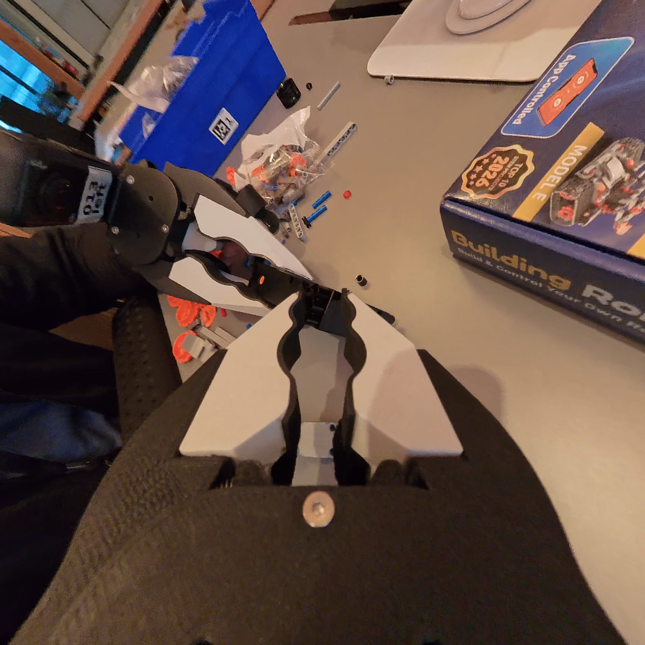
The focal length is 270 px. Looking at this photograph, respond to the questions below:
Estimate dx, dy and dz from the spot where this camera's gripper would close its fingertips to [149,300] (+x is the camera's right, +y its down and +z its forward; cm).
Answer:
(-27.2, -2.0, 27.2)

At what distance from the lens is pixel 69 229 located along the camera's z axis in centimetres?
37.3

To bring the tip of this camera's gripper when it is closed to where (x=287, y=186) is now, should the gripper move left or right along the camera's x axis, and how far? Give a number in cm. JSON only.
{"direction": "left", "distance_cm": 4.0}

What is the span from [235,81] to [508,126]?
434 millimetres

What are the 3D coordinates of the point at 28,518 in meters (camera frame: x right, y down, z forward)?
(-0.259, 0.173, 0.238)

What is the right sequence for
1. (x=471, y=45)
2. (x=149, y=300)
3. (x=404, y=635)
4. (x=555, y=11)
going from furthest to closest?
(x=149, y=300) > (x=471, y=45) > (x=555, y=11) > (x=404, y=635)

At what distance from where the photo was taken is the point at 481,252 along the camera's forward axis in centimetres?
15.8

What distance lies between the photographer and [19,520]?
0.769 feet

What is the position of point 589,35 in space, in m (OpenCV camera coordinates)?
(0.131, -0.140, 0.133)

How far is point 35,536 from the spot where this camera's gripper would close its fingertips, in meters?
0.33

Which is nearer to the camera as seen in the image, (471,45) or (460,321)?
(460,321)

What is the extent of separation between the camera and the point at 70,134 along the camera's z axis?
164.5 cm

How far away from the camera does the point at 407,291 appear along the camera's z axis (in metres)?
0.21

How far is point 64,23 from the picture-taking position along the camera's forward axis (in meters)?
4.50

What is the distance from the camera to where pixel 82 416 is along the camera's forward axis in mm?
334

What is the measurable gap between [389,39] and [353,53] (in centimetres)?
6.0

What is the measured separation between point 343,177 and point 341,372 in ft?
0.68

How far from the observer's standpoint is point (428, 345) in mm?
187

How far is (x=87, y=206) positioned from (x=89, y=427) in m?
0.29

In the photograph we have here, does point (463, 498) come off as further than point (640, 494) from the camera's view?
No

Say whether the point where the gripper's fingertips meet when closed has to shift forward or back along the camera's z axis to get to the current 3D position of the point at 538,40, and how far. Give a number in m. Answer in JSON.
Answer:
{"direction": "forward", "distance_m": 0.057}

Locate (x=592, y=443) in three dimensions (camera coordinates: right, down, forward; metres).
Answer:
(0.131, 0.058, 0.131)

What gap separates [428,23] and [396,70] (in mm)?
56

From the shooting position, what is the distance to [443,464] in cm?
6.1

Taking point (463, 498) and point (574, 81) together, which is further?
point (574, 81)

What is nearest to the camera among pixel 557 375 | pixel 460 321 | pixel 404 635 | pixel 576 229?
pixel 404 635

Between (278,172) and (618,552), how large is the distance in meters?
0.38
